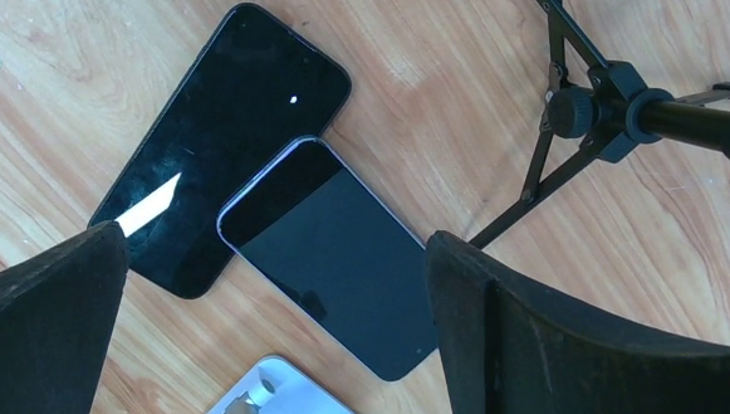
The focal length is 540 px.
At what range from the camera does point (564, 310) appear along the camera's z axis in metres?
0.093

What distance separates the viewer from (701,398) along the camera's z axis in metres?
0.053

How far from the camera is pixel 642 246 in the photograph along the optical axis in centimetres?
34.6

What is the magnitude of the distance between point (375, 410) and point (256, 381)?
83 millimetres

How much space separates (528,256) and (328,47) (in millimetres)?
168

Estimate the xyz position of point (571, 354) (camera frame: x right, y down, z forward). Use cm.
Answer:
(2.6, 1.9, 7.5)

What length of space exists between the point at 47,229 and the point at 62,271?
186 millimetres

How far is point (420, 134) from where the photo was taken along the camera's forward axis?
0.292m

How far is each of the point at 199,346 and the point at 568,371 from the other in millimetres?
260

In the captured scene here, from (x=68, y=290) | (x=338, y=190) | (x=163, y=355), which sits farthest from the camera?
(x=163, y=355)

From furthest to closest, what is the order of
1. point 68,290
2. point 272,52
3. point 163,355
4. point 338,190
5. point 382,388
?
point 382,388
point 163,355
point 338,190
point 272,52
point 68,290

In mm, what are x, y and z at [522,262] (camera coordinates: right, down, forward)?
(90, 32, 331)

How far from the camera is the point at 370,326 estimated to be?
12.02 inches

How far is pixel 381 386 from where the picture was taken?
1.097ft

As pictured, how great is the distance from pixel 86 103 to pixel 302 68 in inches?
4.23

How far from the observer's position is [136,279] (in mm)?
279

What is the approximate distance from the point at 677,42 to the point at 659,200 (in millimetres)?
90

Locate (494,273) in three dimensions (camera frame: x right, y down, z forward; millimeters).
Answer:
(24, 13, 109)

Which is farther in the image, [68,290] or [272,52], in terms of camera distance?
[272,52]

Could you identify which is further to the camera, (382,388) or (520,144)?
(382,388)

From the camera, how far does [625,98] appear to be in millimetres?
231

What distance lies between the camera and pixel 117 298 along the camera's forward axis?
0.452 ft

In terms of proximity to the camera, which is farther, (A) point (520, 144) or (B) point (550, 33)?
(A) point (520, 144)
